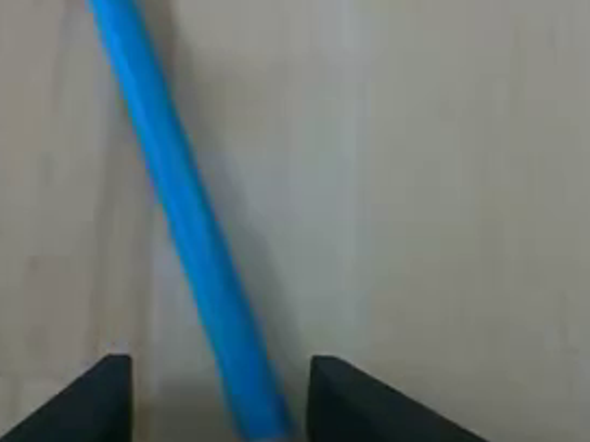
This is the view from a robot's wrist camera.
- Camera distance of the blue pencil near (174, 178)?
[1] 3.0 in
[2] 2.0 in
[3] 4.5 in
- [3] 4.5 in
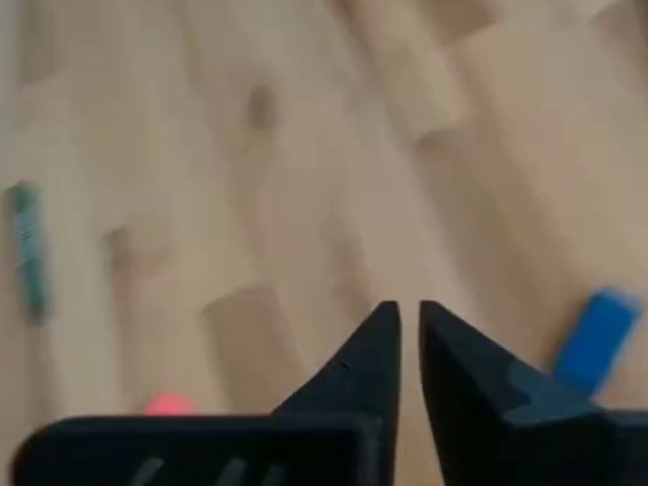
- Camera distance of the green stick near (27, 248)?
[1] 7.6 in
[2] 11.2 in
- [2] 11.2 in
